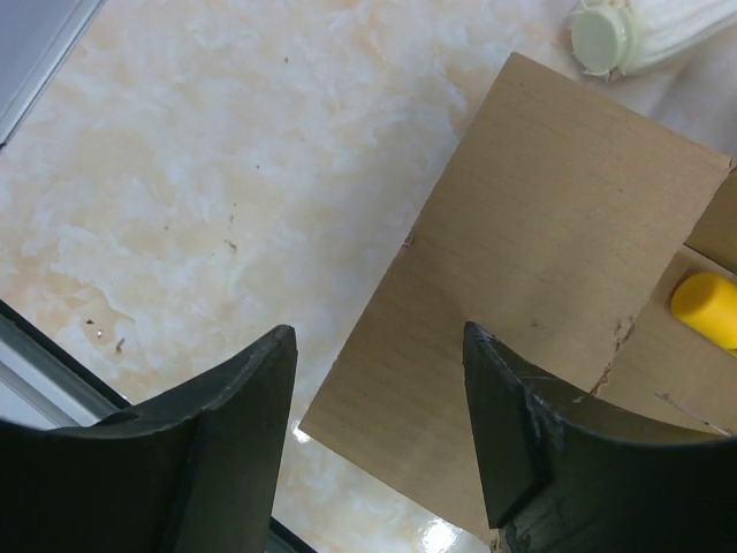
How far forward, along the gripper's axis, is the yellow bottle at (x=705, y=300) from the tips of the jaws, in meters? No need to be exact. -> about 0.05 m
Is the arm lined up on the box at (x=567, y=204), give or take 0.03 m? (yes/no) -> no
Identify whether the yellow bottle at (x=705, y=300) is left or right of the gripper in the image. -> right
